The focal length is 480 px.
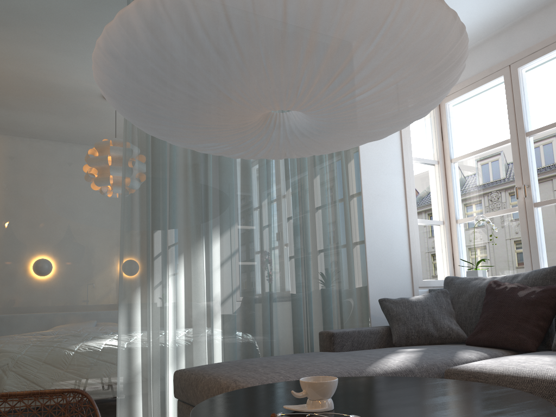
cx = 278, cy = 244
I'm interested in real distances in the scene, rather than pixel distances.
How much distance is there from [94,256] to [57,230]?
23 cm

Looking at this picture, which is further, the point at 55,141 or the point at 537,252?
the point at 537,252

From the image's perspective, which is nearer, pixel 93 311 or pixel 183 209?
pixel 93 311

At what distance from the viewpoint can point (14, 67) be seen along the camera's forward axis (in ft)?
8.47

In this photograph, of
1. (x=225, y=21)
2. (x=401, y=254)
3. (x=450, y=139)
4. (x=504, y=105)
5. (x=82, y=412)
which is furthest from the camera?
(x=504, y=105)

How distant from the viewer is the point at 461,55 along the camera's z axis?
1.72m

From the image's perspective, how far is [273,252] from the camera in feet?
10.6

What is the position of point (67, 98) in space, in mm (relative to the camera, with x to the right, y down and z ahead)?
(-1185, -820, 2696)

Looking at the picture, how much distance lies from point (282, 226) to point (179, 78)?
1.77 metres

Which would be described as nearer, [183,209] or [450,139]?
[183,209]

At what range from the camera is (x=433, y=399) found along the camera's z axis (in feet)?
3.89

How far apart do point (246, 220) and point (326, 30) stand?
184 centimetres

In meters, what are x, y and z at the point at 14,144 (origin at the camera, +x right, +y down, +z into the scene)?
(-1.39, -0.53, 2.53)

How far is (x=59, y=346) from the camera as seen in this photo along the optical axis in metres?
2.51

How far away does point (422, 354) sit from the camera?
8.22 feet

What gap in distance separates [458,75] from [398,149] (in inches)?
82.5

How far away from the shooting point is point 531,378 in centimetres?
188

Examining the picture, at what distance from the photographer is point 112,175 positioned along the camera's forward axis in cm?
276

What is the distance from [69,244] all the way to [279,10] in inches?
71.4

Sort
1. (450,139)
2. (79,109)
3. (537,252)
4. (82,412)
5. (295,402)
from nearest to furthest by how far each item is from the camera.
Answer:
(295,402) → (82,412) → (79,109) → (537,252) → (450,139)

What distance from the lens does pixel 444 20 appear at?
1.51 meters

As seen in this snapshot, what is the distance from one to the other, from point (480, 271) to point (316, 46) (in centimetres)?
267

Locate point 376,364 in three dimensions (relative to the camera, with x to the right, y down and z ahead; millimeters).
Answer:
(454, 553, 2213)
